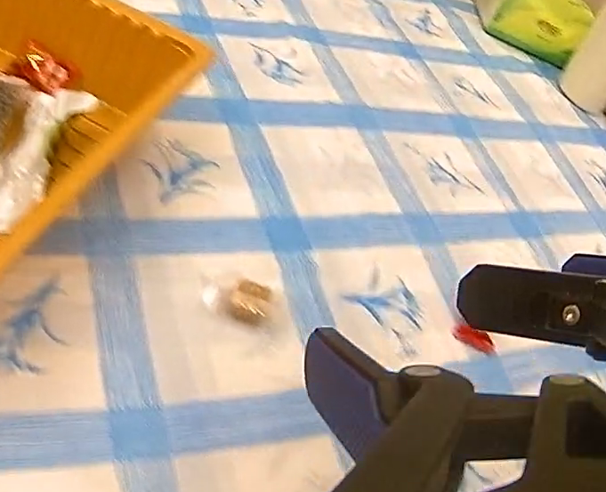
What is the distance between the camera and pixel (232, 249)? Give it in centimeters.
About 39.9 cm.

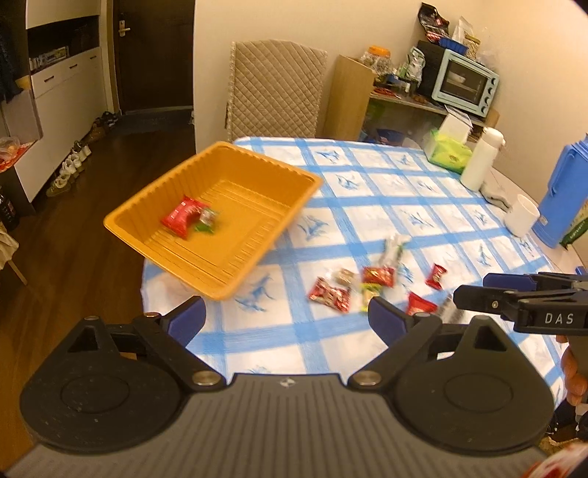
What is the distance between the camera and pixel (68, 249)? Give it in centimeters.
About 120.6 cm.

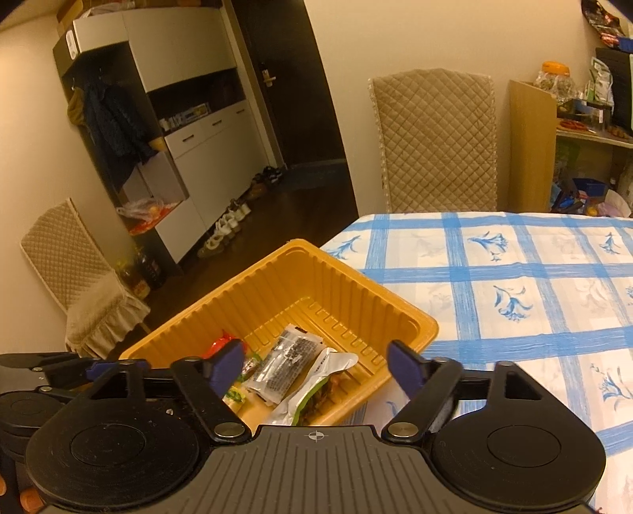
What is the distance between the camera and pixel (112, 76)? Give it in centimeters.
About 135.4 cm.

